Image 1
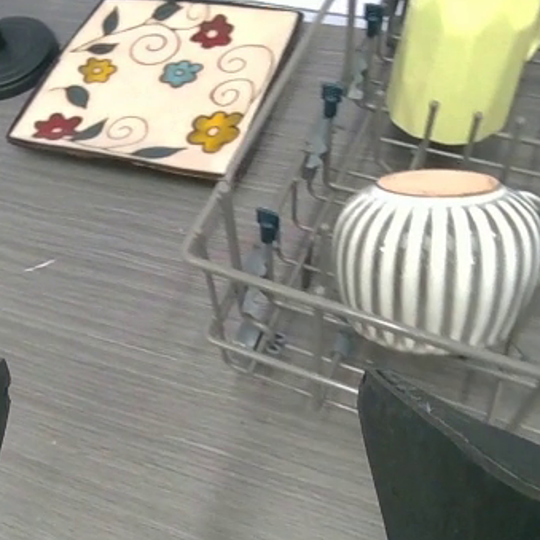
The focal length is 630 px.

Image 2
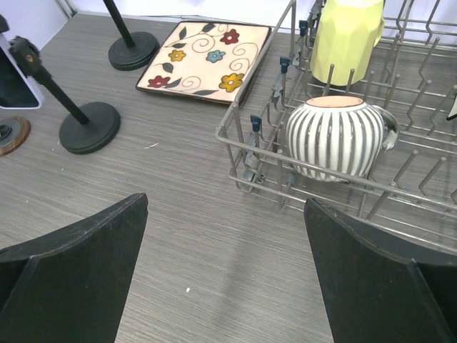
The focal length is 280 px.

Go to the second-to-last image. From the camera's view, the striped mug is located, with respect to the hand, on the right.
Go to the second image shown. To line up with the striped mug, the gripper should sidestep right.
